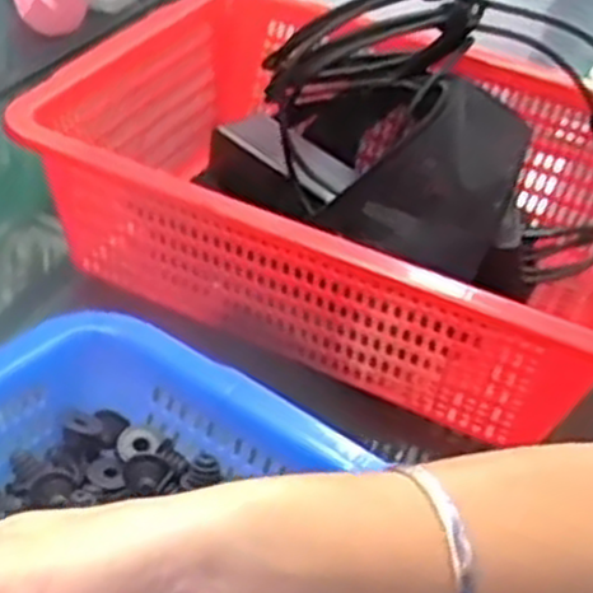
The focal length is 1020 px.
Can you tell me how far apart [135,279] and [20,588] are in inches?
15.66

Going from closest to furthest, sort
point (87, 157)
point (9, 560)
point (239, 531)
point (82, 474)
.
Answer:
1. point (9, 560)
2. point (239, 531)
3. point (82, 474)
4. point (87, 157)

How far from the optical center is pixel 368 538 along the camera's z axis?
0.320 meters

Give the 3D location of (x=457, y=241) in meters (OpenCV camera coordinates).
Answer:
(0.099, -0.033, 0.663)

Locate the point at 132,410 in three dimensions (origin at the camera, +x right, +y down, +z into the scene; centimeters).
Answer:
(-7.5, 5.2, 46.3)

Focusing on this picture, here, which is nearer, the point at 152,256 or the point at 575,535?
the point at 575,535

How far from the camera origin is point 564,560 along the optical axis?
1.119 ft

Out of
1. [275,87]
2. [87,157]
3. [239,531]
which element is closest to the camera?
[239,531]

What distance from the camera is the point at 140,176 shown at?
22.38 inches

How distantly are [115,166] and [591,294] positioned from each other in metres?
0.374

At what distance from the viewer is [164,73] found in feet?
2.481

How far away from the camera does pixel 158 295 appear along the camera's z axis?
0.653 meters

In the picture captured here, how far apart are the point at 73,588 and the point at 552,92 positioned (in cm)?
57.9

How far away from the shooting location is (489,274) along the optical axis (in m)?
0.693

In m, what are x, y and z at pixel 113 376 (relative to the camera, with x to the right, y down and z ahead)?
(-0.083, 0.036, 0.455)

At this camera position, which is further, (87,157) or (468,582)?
(87,157)

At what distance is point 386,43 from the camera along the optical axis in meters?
0.722

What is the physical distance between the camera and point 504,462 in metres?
0.356

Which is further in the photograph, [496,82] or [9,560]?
[496,82]

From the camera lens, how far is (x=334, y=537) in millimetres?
315

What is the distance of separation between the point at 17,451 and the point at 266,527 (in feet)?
0.582

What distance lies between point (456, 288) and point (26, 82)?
0.637 metres

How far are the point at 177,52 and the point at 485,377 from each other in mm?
350
